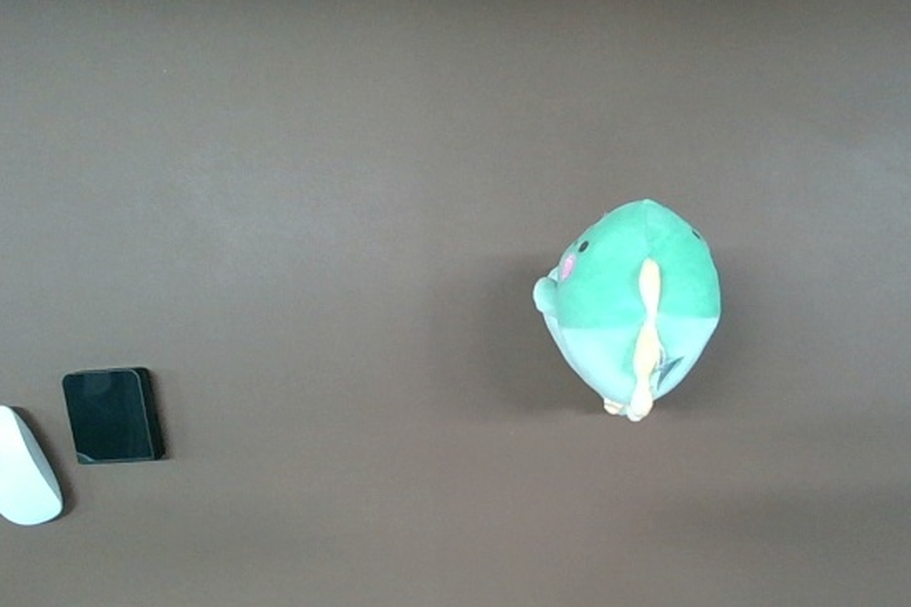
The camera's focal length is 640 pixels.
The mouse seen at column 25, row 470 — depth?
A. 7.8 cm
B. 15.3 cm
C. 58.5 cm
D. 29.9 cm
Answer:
C
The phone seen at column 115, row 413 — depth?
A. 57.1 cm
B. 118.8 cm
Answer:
A
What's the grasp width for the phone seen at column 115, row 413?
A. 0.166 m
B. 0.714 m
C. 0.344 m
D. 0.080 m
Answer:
D
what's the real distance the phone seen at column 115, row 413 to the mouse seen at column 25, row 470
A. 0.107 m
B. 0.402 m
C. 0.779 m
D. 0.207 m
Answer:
A
